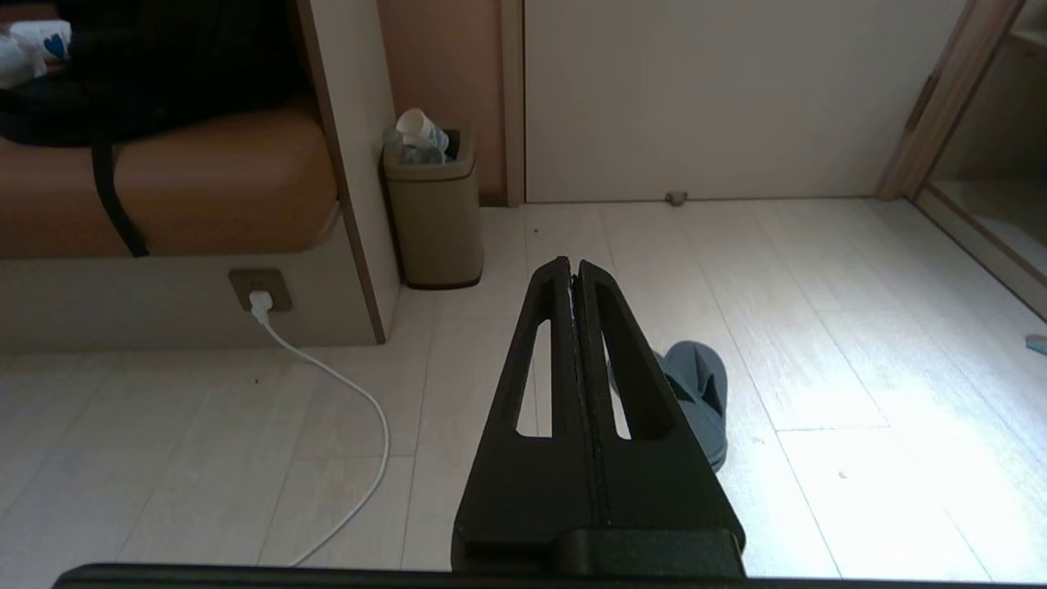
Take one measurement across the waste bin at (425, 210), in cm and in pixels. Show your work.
Actual size ≈ 16.6 cm
Opposite edges: (394, 215), (479, 203)
Size in the image = √((479 - 394)² + (215 - 203)²) = 86 px
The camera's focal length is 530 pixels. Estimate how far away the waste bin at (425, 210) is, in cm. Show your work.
Depth = focal length × actual size / size in the image = 530 × 16.6 / 86 = 102.3 cm
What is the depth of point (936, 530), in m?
0.75
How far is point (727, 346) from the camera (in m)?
1.02
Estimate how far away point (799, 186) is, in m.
1.39
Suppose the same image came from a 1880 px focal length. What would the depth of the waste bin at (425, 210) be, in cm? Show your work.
Depth = focal length × actual size / size in the image = 1880 × 16.6 / 86 = 362.9 cm
